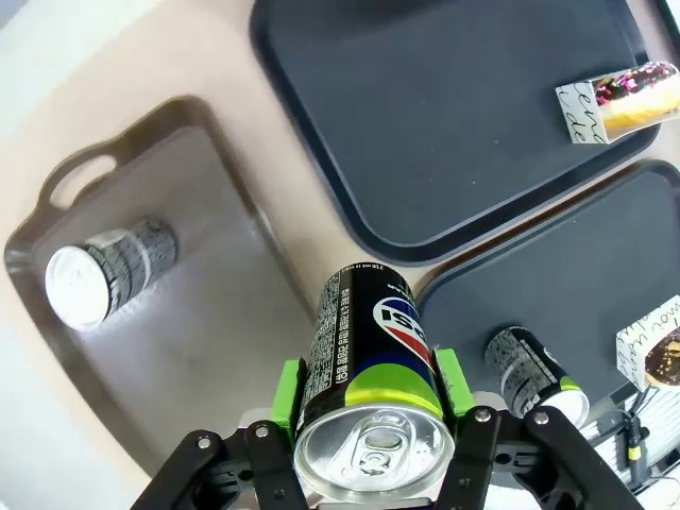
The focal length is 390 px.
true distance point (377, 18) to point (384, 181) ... 131 mm
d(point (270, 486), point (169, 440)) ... 370 mm
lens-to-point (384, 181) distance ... 295 mm
